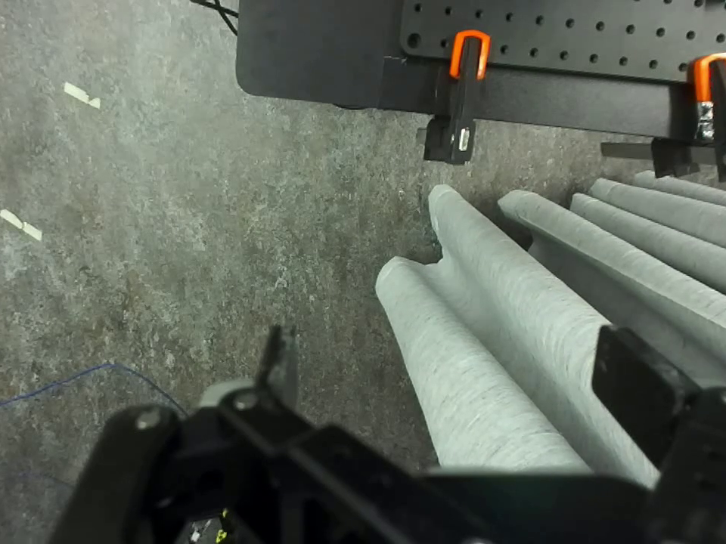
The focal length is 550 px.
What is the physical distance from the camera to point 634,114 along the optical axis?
1.724ft

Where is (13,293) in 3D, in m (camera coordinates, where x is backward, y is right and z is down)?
(-1.791, -1.161, 0.072)

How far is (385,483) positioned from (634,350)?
0.088 meters

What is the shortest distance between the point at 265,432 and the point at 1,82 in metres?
1.968

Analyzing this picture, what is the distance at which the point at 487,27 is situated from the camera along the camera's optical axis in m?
0.493

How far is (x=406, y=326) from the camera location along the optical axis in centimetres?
97.4

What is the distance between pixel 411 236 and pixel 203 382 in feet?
2.810

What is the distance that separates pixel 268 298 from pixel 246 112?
0.585 m

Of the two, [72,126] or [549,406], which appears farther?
[72,126]

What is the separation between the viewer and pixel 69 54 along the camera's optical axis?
161.9cm

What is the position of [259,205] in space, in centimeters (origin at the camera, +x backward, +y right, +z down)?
(-172.4, -32.4, -21.0)

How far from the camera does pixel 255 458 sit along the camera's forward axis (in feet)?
0.339

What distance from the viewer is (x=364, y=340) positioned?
71.58 inches

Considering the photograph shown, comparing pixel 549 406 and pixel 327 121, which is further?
pixel 327 121

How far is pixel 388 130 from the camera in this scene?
167.9 centimetres

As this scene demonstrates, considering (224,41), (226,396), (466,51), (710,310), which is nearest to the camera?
(226,396)

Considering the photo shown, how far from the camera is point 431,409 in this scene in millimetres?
728

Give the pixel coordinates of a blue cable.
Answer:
(39, 392)
